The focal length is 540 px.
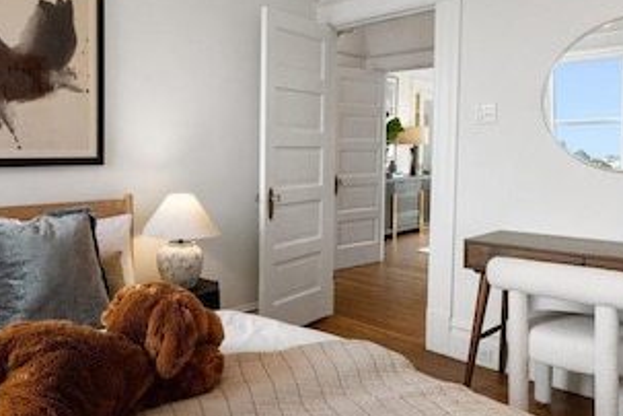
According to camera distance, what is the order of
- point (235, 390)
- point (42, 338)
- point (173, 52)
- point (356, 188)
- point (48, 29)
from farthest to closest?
point (356, 188), point (173, 52), point (48, 29), point (235, 390), point (42, 338)

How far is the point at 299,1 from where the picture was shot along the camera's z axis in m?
3.81

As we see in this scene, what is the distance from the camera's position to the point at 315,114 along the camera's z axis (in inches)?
153

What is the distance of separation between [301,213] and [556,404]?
5.62ft

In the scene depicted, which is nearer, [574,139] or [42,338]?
[42,338]

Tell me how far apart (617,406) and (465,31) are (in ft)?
6.64

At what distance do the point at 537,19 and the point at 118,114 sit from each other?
2293 millimetres

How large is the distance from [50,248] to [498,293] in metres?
2.57

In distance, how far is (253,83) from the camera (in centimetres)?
354

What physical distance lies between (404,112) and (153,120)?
6.75 m

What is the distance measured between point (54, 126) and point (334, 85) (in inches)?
86.0

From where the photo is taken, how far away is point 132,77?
277cm

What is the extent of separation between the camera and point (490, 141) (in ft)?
11.1

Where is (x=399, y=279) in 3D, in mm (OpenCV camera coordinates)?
(771, 665, 5626)

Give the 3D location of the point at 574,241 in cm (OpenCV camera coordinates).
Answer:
(124, 15, 307)

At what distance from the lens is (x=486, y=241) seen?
299cm

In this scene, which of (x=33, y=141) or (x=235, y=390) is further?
(x=33, y=141)

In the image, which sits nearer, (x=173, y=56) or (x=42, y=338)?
(x=42, y=338)

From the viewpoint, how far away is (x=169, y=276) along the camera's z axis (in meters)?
2.64

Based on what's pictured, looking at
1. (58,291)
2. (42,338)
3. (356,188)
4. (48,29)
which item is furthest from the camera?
(356,188)

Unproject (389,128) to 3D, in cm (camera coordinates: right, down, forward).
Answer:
(97, -111, 783)

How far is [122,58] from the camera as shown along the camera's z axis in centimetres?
271

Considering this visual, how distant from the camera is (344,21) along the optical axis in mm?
3859
